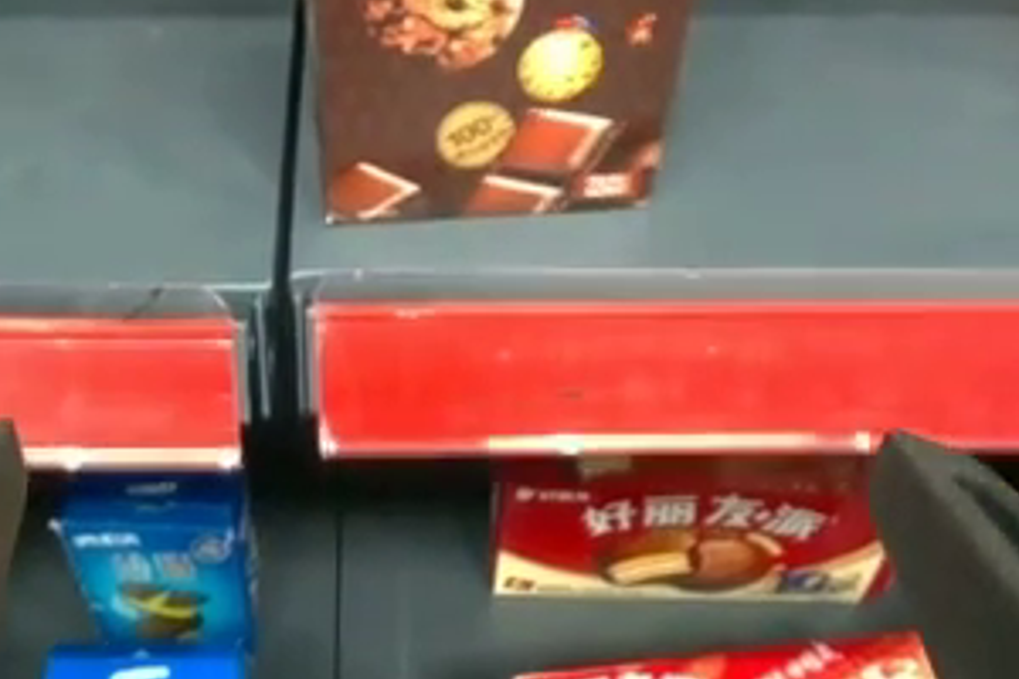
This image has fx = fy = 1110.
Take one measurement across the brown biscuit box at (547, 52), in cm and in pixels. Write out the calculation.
Real size: about 9.6 cm
Endpoints: (317, 52), (681, 52)
Size in pixels = 681 - 317 = 364 px
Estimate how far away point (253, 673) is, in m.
0.699
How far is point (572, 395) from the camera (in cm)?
31.9
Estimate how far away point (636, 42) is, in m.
0.284
